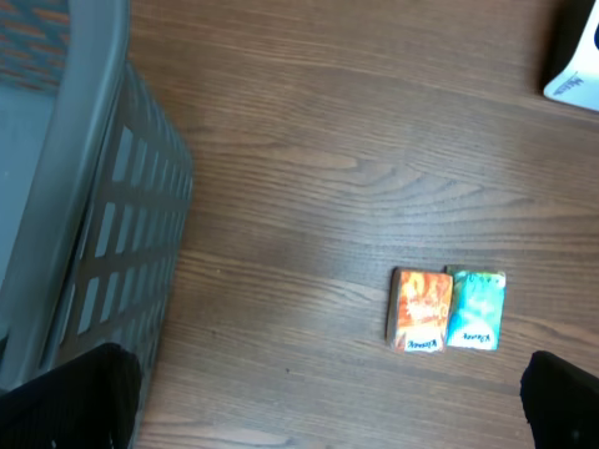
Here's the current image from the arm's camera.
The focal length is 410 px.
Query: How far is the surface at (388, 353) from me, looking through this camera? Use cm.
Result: Maybe 40.0 cm.
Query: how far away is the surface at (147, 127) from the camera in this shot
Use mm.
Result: The camera is 225 mm from the surface at (147, 127).
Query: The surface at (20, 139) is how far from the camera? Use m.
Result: The surface at (20, 139) sits about 0.387 m away.
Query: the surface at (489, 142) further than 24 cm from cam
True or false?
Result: true
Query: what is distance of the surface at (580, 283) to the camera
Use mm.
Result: Roughly 396 mm.
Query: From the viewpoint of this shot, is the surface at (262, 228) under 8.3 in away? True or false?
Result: false
